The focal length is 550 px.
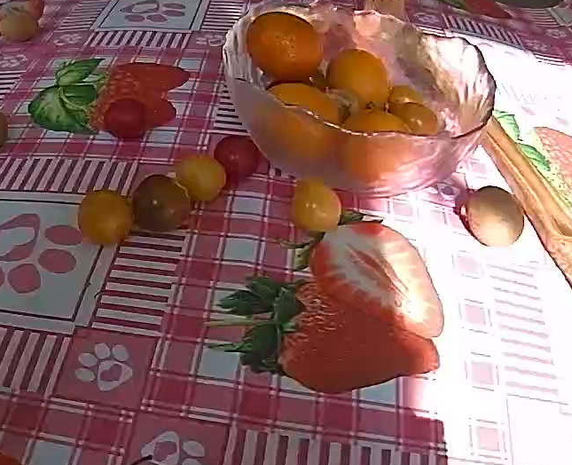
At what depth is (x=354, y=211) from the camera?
233 millimetres

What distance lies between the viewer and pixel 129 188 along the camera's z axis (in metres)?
0.23

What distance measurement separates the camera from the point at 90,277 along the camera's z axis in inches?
7.60

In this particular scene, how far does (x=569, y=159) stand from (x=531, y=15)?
0.23m

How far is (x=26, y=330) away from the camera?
0.17 meters

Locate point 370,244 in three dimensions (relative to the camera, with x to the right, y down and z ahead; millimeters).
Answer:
(34, 4, 221)

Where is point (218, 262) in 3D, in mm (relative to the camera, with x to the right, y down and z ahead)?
(-25, 11, 204)

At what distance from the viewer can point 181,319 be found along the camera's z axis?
184 millimetres

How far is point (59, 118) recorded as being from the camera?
26.7cm

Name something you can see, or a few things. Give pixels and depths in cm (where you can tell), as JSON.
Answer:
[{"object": "glass bowl", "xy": [456, 116]}, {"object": "brown round fruit", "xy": [493, 216], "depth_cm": 21.9}]

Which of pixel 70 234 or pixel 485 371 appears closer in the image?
pixel 485 371

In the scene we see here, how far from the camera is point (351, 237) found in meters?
0.22

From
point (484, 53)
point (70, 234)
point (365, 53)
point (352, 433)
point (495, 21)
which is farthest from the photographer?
point (495, 21)

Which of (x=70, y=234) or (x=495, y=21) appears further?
(x=495, y=21)

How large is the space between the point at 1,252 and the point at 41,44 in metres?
0.20

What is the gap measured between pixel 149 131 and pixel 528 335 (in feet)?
0.63

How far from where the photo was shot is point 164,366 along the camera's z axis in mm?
170

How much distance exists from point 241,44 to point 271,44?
1.4 cm
